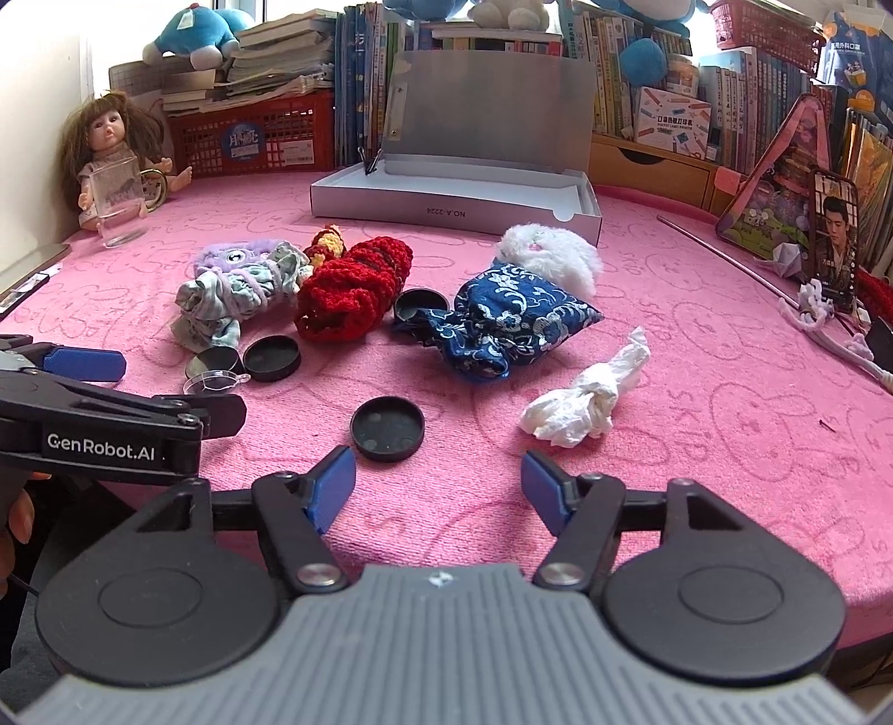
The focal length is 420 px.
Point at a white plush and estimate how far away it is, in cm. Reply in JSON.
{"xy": [491, 13], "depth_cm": 50.7}
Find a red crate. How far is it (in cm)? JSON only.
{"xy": [280, 134], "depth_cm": 61.5}
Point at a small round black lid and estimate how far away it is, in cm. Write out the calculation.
Position in the image: (385, 426)
Endpoints: (350, 429), (424, 429)
Span in pixels = 424 − 350 = 74 px
True span ≈ 3.3 cm
Depth = focal length × true span ÷ span in pixels = 420 × 3.3 ÷ 74 = 18.7 cm
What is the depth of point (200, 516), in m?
0.070
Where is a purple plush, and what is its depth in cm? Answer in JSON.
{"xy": [234, 255], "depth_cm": 26.3}
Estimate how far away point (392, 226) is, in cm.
39.7
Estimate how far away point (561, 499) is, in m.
0.092
